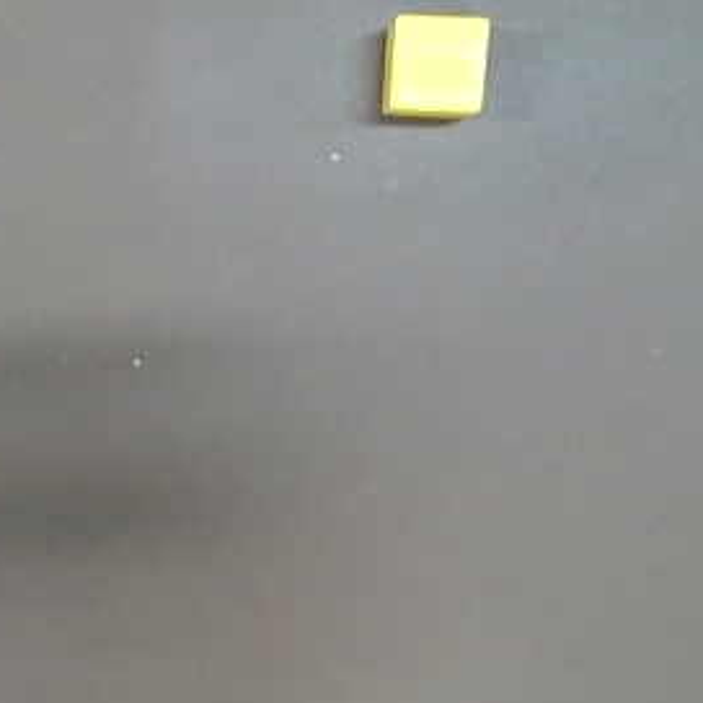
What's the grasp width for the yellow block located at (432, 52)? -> 5.2 centimetres
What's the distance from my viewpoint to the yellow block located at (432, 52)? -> Estimated at 53.0 centimetres.
